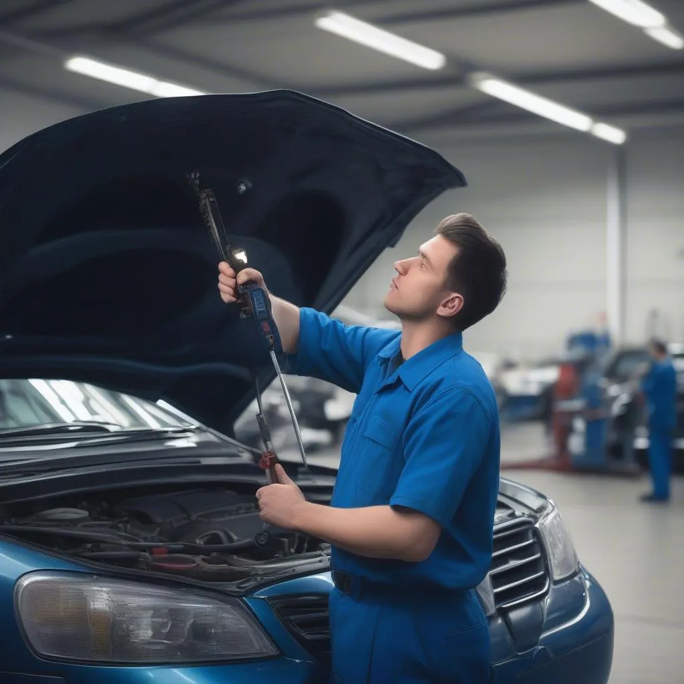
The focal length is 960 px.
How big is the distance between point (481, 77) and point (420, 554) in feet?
40.0

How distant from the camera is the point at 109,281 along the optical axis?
257 cm

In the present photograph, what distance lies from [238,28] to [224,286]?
33.1 ft

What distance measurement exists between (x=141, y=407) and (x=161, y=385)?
0.67 feet

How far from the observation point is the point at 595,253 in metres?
16.7

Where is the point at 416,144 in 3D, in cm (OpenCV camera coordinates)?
(19, -50, 244)

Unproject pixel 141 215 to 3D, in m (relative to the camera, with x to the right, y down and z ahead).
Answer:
(-0.51, -0.32, 2.44)

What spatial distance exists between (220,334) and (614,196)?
1482 cm

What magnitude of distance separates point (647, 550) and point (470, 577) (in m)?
4.75

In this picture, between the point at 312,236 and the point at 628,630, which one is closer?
the point at 312,236

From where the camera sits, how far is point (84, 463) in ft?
8.61

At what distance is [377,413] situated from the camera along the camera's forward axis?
192 cm

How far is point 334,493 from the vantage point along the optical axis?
202cm

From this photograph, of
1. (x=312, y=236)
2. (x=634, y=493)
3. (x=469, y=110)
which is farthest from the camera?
(x=469, y=110)

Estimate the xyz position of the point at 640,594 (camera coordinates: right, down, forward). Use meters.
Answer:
(1.58, 1.33, 5.10)

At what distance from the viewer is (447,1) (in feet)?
34.7

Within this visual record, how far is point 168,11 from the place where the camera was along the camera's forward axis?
36.3 feet

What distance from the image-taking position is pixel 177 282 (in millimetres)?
2672

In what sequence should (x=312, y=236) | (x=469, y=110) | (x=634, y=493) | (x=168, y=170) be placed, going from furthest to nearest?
1. (x=469, y=110)
2. (x=634, y=493)
3. (x=312, y=236)
4. (x=168, y=170)

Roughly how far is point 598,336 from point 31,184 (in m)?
9.57

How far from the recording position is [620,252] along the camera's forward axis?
16422mm

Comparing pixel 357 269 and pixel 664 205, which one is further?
pixel 664 205

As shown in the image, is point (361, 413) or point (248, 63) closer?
point (361, 413)
